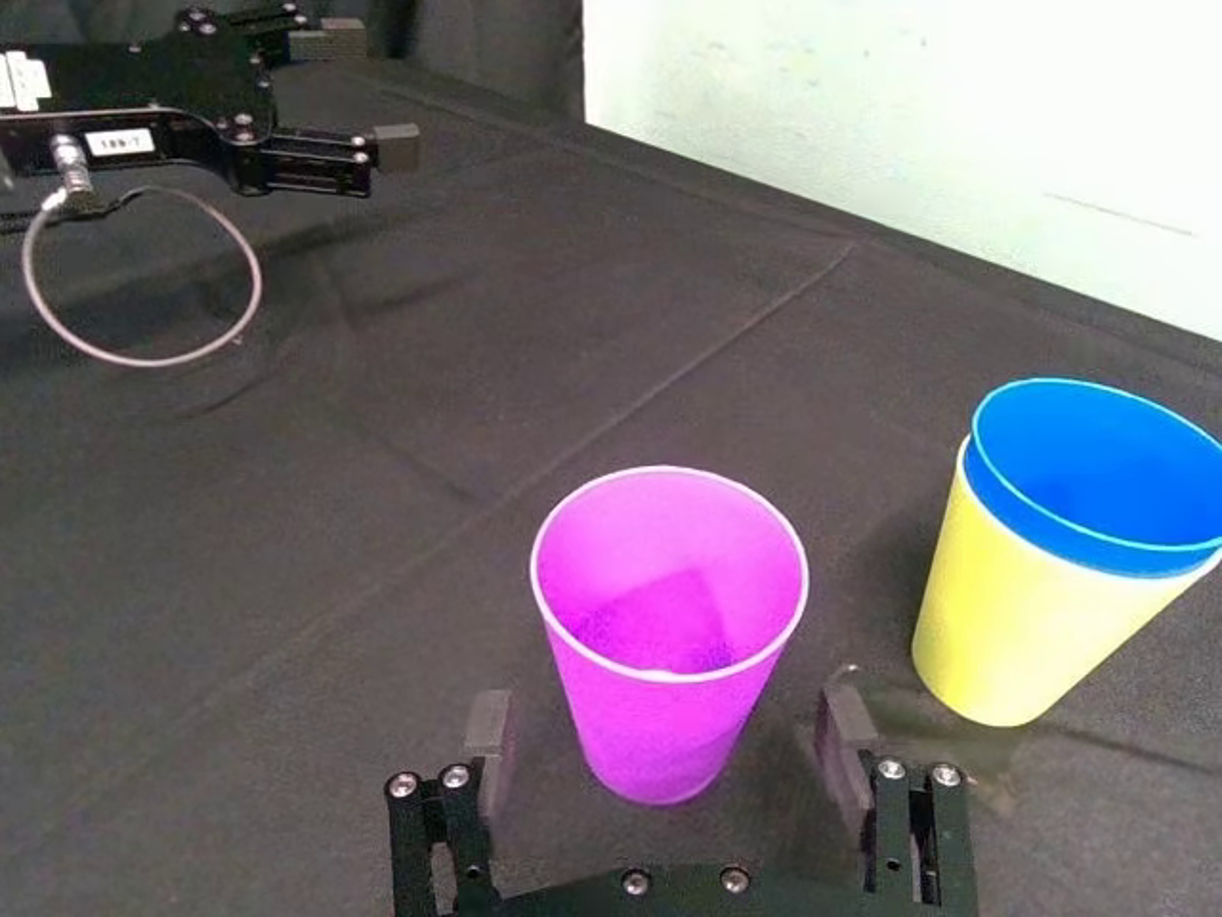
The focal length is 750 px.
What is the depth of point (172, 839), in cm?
20.5
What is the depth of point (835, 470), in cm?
31.9
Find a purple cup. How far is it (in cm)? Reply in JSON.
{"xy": [669, 574], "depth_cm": 21.8}
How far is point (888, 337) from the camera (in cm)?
39.5
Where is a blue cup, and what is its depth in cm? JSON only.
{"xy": [1089, 469], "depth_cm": 21.5}
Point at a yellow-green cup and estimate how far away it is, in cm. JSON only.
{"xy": [1089, 581], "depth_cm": 17.3}
